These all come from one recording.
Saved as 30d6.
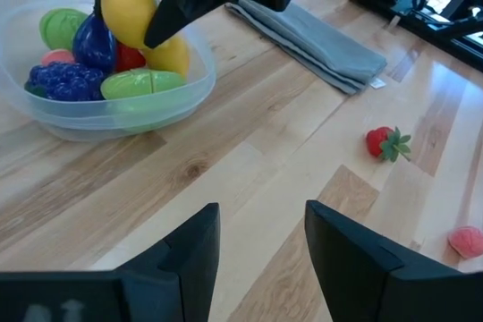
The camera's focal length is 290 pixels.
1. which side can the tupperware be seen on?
Left
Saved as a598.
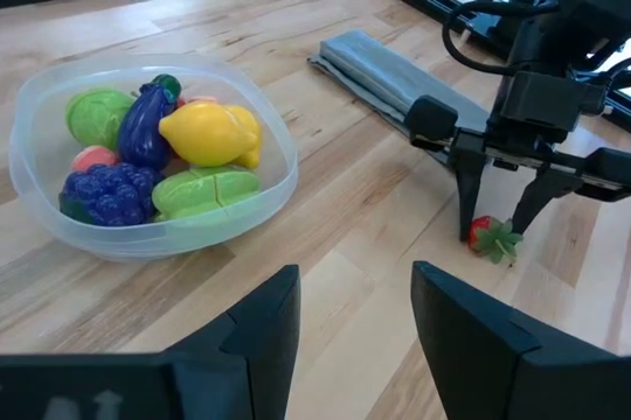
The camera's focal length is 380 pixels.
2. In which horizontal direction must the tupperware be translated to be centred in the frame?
Right
